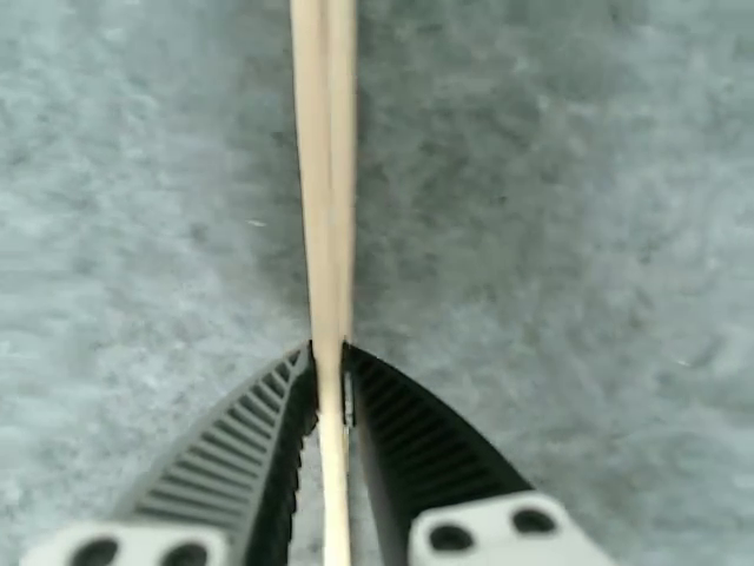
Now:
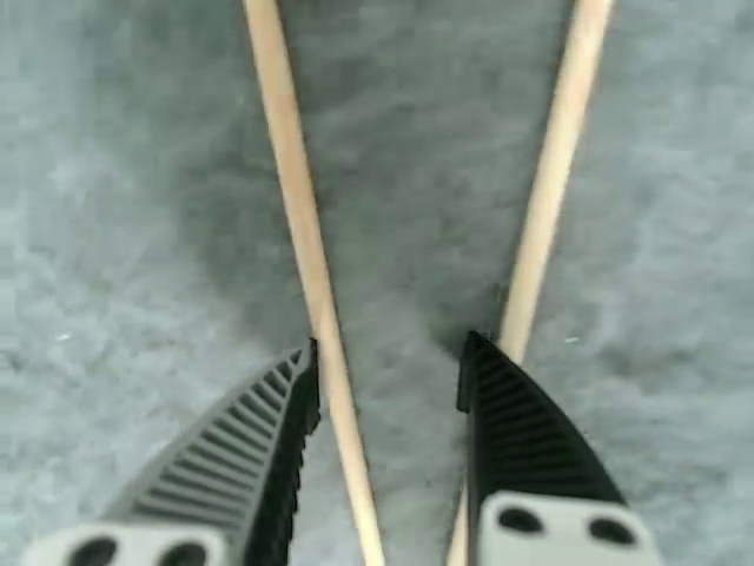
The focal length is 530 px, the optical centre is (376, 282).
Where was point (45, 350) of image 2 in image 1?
[228, 231]
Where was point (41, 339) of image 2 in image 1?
[231, 219]
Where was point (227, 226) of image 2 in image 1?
[452, 172]
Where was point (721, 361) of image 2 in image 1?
out of view
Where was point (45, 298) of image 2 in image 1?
[255, 183]
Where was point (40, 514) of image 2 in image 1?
[134, 392]
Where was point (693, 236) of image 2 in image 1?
out of view
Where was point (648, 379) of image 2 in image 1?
[731, 419]
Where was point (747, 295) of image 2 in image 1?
out of view
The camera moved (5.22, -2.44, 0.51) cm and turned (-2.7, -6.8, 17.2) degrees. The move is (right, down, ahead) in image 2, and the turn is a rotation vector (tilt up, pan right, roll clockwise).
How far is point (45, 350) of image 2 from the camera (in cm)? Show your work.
Match in image 1: (228, 231)
Lens distortion: small
With the camera's turn undone = (228, 231) rotated by (2.7, 6.8, -17.2) degrees = (281, 244)
Shift in x = 281 - 45 = 236 px
Pixels from centre = 281 - 376 = -95 px
Depth = (focal length * move right - pixels from centre * move ahead) / shift = (530 * 5.22 - (-95) * 0.51) / 236 = (2766.6 - (-48.45)) / 236 = 2815.05 / 236 = 11.9 cm
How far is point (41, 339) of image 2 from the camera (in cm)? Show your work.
Match in image 1: (231, 219)
Lens distortion: small
With the camera's turn undone = (231, 219) rotated by (2.7, 6.8, -17.2) degrees = (280, 231)
Shift in x = 280 - 41 = 239 px
Pixels from centre = 280 - 376 = -96 px
Depth = (focal length * move right - pixels from centre * move ahead) / shift = (530 * 5.22 - (-96) * 0.51) / 239 = (2766.6 - (-48.96)) / 239 = 2815.56 / 239 = 11.8 cm
